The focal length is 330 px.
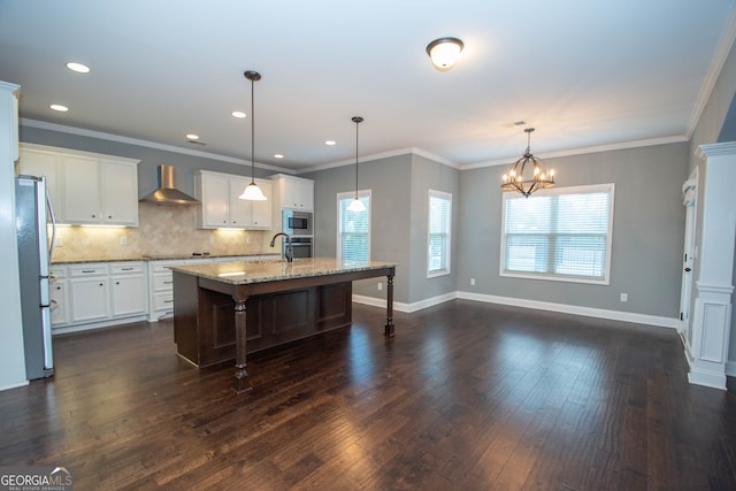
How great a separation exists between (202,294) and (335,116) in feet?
7.99

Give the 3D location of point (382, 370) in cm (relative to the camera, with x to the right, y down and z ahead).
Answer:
(13, 118, 312)

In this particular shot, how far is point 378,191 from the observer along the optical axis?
5.78 meters

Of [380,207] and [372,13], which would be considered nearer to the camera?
[372,13]

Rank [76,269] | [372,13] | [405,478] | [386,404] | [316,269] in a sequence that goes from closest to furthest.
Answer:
[405,478] → [372,13] → [386,404] → [316,269] → [76,269]

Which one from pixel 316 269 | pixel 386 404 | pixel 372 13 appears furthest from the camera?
pixel 316 269

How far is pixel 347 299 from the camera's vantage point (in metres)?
4.61

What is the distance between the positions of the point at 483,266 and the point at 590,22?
4.63 metres

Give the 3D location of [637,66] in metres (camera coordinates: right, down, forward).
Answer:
(2.20, -1.46, 2.71)

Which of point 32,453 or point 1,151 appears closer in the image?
point 32,453

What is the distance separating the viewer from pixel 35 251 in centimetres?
285

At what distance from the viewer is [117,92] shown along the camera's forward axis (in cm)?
329

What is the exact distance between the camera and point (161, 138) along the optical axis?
4.87m

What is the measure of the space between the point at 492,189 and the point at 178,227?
557cm

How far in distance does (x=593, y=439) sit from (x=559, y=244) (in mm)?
4084

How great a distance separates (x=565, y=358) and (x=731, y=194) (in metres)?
2.03

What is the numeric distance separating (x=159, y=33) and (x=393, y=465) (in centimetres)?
320

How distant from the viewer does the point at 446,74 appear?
2873 mm

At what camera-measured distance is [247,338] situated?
137 inches

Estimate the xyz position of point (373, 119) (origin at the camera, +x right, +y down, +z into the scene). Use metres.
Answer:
(0.06, -1.52, 4.00)

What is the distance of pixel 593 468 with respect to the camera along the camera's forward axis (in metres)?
1.85

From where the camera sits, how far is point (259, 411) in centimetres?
241

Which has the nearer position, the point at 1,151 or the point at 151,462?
the point at 151,462
